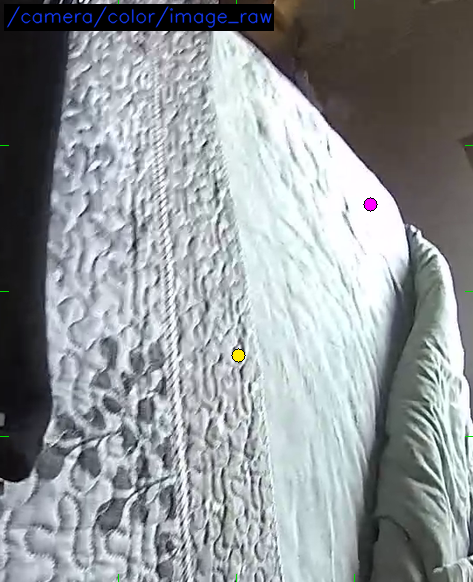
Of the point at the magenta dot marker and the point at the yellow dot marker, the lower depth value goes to the point at the yellow dot marker.
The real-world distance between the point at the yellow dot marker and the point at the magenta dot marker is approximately 96 centimeters.
